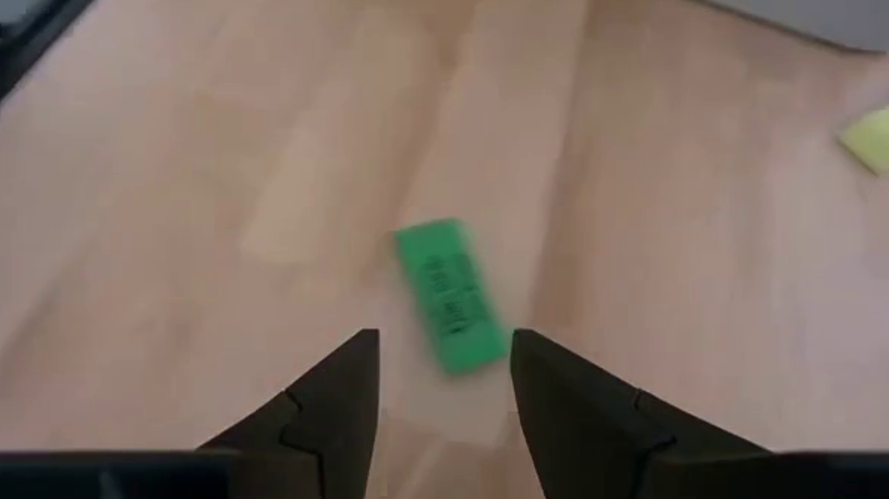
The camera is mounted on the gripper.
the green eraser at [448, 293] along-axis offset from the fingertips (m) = 0.038
